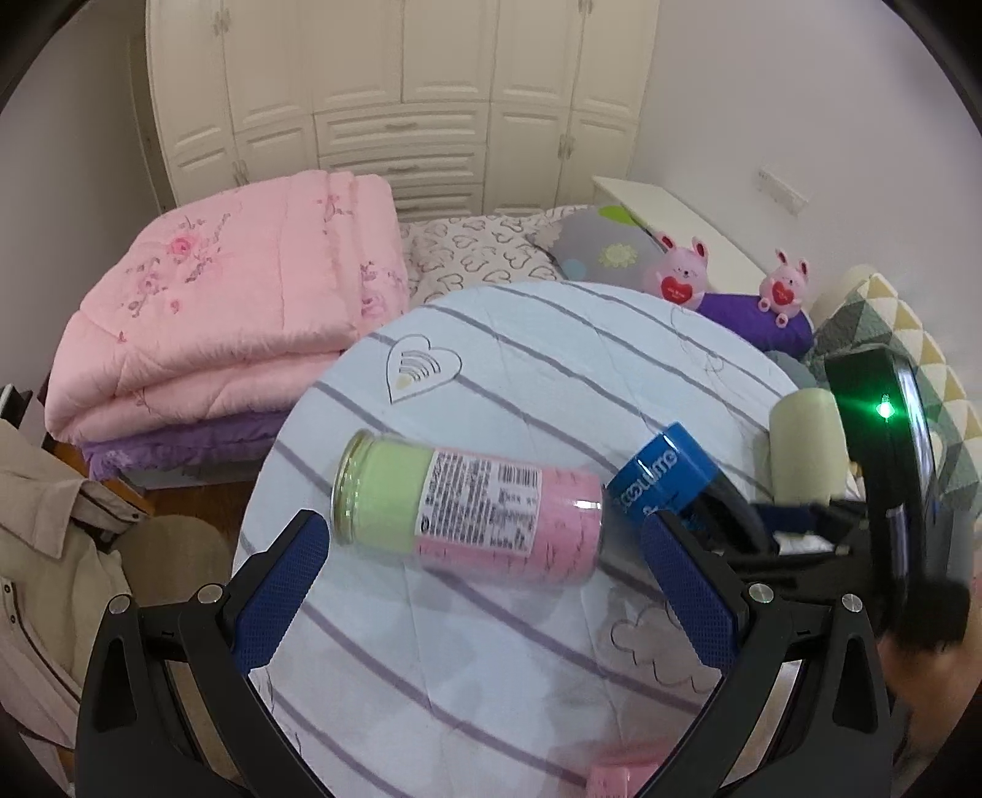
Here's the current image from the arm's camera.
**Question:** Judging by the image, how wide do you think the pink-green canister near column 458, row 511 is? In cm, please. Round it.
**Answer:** Approximately 6 cm.

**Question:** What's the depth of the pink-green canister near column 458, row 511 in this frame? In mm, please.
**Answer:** Approximately 166 mm.

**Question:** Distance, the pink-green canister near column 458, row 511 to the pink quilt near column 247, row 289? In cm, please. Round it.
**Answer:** Close to 70 cm.

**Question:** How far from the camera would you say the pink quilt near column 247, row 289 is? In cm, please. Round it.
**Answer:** Maybe 62 cm.

